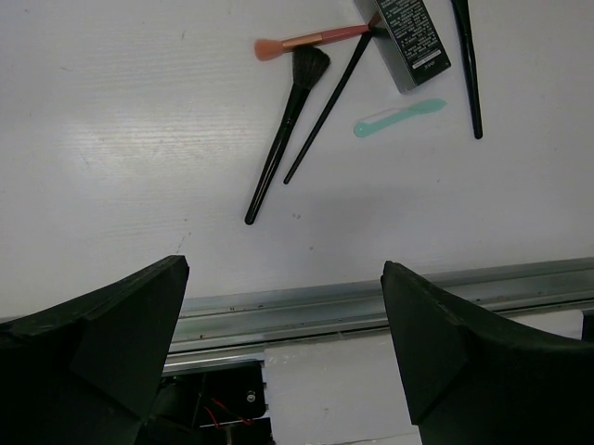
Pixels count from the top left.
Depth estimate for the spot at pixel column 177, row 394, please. 39 centimetres.
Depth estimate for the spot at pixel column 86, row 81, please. 35 centimetres.
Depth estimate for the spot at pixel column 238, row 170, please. 38 centimetres.
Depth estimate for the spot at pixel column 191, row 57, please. 36 centimetres.
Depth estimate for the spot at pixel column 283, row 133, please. 37 centimetres.
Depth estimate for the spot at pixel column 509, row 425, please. 6 centimetres.
